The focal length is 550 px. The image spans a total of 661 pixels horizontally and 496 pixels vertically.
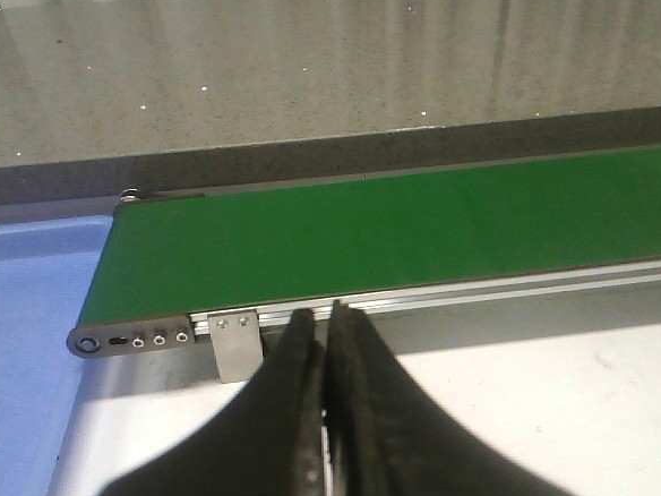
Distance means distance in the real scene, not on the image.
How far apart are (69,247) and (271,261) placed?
0.813 ft

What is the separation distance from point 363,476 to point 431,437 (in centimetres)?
1.0

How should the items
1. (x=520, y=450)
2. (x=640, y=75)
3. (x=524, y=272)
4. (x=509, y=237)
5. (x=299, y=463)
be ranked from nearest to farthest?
(x=299, y=463)
(x=520, y=450)
(x=524, y=272)
(x=509, y=237)
(x=640, y=75)

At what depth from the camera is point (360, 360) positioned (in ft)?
0.31

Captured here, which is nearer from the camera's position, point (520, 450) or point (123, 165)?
point (520, 450)

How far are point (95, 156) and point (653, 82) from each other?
22.60 inches

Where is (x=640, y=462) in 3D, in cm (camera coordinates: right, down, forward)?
(19.3, 13.3, 35.4)

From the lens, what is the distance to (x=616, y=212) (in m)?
0.45

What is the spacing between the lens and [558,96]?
570 mm

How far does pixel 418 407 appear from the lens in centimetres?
8.1

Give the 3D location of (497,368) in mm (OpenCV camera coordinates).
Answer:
(124, 89, 420)

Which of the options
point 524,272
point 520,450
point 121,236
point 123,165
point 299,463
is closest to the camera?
point 299,463

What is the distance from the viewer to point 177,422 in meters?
0.40

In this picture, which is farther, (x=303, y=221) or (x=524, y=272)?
(x=303, y=221)

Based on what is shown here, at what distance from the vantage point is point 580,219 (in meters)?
0.44

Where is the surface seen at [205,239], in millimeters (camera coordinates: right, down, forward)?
(-101, -7, 449)

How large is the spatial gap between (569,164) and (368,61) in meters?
0.30

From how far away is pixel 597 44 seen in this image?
0.69m

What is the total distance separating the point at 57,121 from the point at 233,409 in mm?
597

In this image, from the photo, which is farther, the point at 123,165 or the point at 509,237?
the point at 123,165

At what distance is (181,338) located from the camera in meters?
0.38

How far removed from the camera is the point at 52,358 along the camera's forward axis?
44.5cm

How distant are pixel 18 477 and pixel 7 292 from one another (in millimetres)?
205
